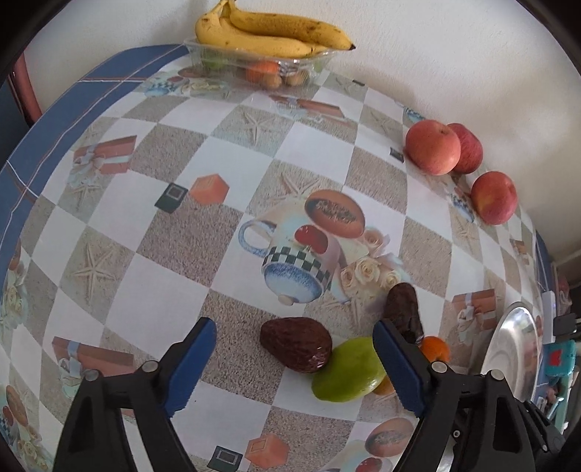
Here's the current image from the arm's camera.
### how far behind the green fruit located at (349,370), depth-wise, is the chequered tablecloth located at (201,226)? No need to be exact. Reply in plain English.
It's 2 inches deeper.

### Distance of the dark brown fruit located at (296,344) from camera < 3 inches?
No

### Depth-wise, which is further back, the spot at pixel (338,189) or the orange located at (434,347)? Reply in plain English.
The spot at pixel (338,189) is the more distant one.

